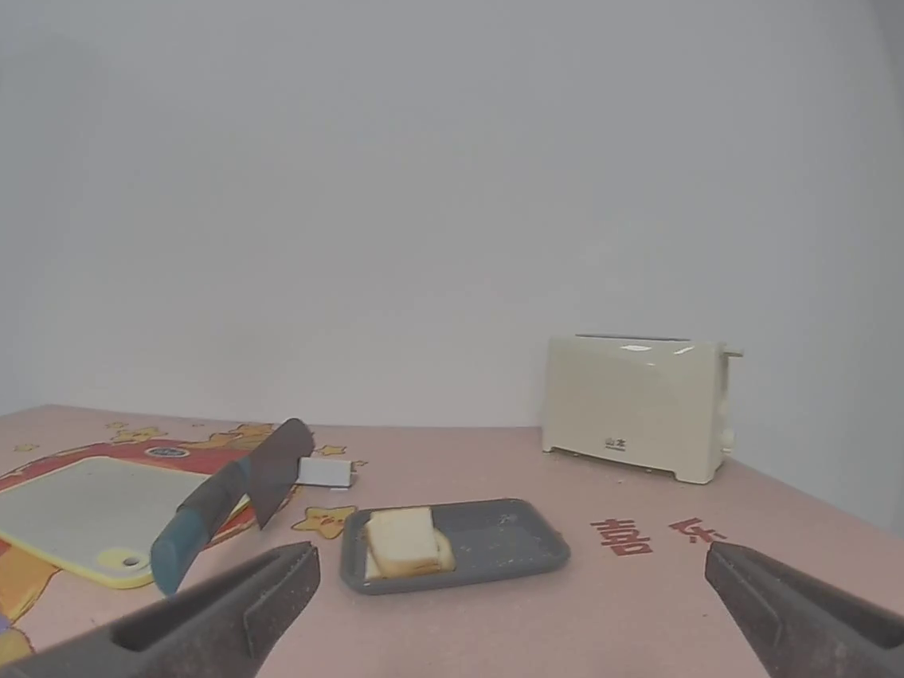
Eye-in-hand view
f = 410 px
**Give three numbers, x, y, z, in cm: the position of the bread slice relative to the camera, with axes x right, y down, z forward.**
(-7.2, 13.4, 25.9)

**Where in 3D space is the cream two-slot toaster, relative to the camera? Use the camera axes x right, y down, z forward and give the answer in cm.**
(12.6, 5.8, 48.0)

